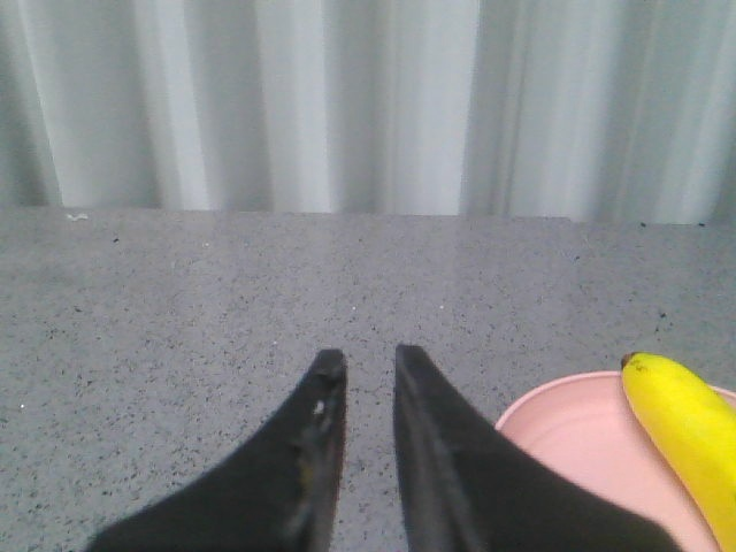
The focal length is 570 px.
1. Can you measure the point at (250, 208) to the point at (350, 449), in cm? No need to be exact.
41 centimetres
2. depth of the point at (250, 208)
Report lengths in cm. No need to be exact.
68 centimetres
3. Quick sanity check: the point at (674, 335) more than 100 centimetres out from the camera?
no
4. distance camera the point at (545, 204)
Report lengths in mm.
660 millimetres
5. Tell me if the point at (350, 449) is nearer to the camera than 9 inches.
no
